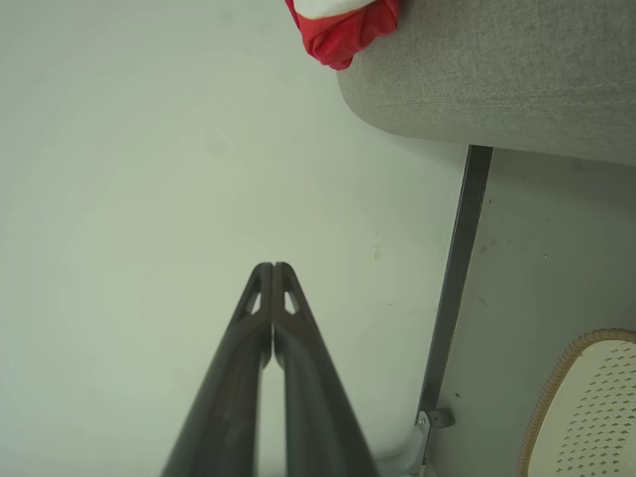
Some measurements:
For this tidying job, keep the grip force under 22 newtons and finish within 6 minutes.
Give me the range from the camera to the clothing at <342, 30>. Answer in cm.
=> I'd say 22.5 centimetres.
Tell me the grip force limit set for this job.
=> The grip force must stay under 22 newtons.
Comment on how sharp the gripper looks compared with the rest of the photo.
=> The gripper looks blurry, while the things behind it are sharper.
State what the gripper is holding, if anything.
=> Nothing, it's empty.
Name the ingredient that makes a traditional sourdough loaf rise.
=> A sourdough starter
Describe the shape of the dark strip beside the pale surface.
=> It is long, narrow and straight.
